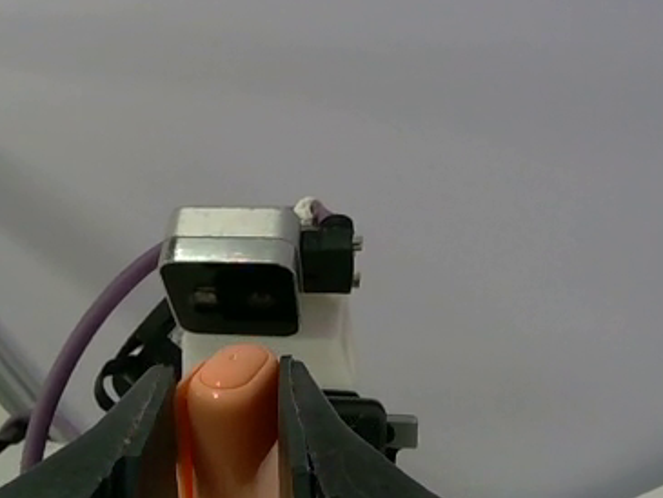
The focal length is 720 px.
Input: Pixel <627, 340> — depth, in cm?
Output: 64
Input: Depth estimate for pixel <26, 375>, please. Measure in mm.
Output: 738
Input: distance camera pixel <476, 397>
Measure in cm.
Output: 68
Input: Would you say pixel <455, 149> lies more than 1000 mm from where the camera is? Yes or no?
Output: No.
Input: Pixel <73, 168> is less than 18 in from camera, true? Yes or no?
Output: No.
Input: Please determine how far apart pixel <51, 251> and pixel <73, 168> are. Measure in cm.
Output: 10
